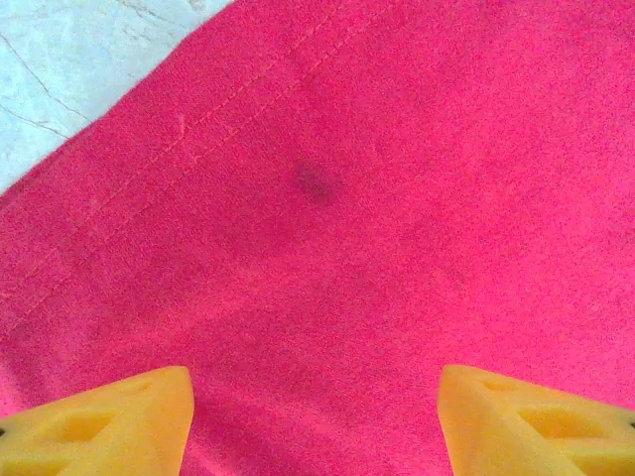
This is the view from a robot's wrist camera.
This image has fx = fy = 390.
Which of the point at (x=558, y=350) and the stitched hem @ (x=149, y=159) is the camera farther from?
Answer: the point at (x=558, y=350)
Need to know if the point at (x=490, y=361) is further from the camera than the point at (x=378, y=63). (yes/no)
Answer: yes
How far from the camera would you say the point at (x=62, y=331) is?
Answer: roughly 11 centimetres
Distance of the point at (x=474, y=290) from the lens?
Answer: roughly 13 centimetres
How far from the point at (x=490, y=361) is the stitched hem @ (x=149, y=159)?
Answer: roughly 13 centimetres
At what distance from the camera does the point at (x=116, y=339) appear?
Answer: roughly 11 centimetres
